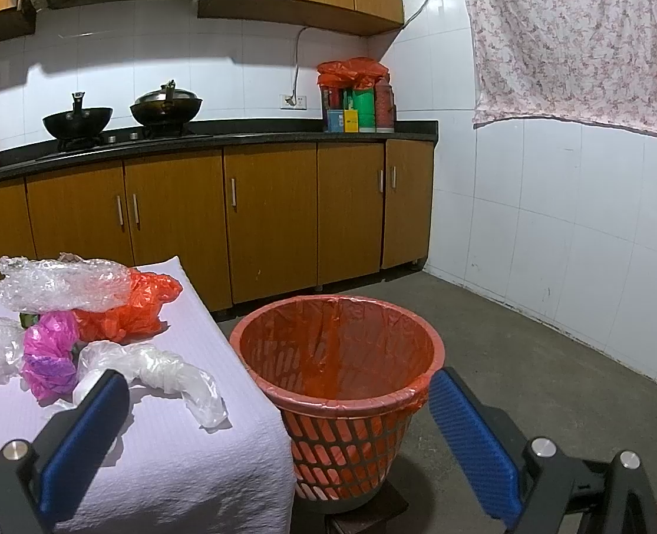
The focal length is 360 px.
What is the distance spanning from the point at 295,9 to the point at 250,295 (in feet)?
4.889

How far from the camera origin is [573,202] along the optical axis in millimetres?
1264

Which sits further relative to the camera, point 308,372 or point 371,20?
point 371,20

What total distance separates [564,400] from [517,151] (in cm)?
107.5

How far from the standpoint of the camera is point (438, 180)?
74.22 inches

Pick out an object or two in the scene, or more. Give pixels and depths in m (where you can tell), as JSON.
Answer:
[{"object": "floral cloth", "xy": [588, 12]}, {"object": "dark block", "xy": [365, 513], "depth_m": 0.470}, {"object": "orange basket", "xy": [340, 376], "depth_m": 0.602}]

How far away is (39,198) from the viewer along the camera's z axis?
0.937m

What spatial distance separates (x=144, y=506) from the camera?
0.225 m

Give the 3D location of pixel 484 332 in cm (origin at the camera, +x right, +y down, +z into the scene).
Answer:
(67.4, 27.1, 142.9)

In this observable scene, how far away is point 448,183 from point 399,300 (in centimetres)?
67.8

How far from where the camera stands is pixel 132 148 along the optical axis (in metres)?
1.076

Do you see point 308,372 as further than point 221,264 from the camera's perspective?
No

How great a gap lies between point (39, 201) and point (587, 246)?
83.17 inches

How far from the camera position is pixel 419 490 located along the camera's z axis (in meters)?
0.720

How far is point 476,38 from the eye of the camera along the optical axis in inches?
56.29

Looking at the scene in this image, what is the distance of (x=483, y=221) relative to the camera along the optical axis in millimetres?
1685

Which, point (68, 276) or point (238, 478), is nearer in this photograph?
point (238, 478)

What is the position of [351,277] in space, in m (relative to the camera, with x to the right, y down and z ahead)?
(0.123, 0.054, 1.923)
